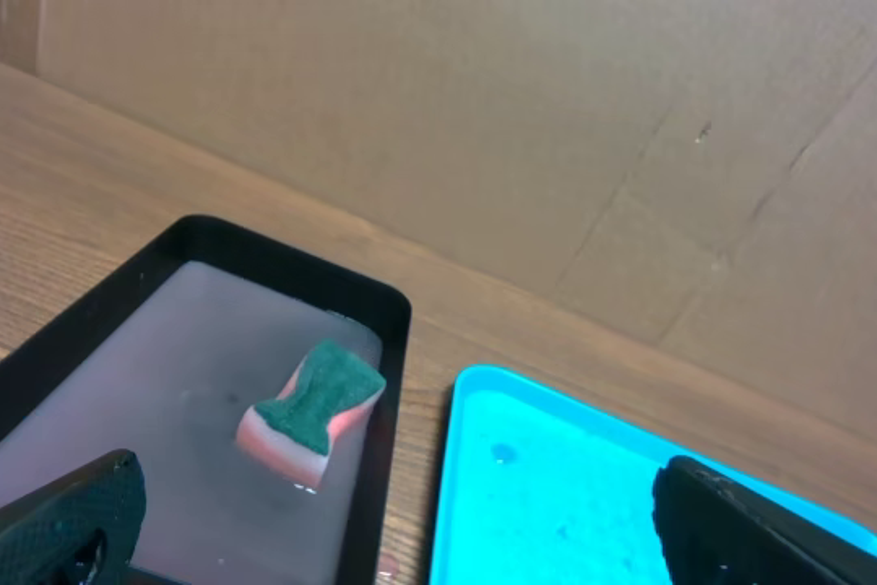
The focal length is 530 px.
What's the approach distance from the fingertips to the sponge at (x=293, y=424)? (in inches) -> Around 6.1 inches forward.
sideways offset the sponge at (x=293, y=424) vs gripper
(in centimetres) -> From here, 5.8 centimetres left.
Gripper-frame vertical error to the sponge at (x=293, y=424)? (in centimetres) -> It's 11.8 centimetres down.
